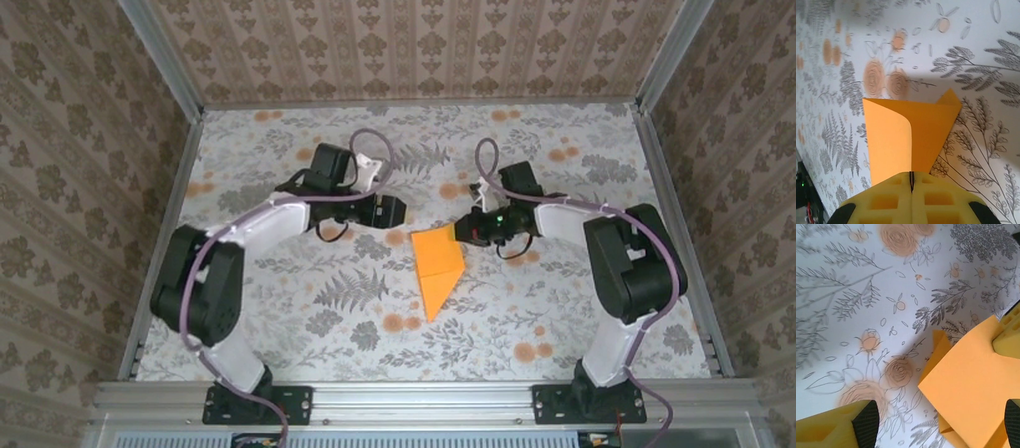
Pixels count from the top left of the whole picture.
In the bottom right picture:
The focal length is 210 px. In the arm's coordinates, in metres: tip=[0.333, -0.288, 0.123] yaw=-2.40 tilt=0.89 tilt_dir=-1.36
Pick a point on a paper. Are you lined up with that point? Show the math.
Paper: pixel (979, 386)
Spot straight below the gripper: (878, 402)
Offset right in the image: about 0.084 m
Offset up in the image: about 0.014 m
Image right, in the arm's axes = (cos(yaw), sin(yaw)) = (cos(-2.40), sin(-2.40)) = (-0.737, -0.675)
Image up, in the arm's axes = (-sin(yaw), cos(yaw)) = (0.675, -0.737)
Move = offset right * image right + offset up * image up = 0.084 * (-0.737, -0.675) + 0.014 * (0.675, -0.737) = (-0.052, -0.067) m
Target = tip + move = (0.333, -0.288) + (-0.052, -0.067) = (0.281, -0.355) m
Distance to move = sqrt((-0.052)^2 + (-0.067)^2) = 0.085 m
Lined up (within 0.02 m)? 0.085 >= 0.02, so no
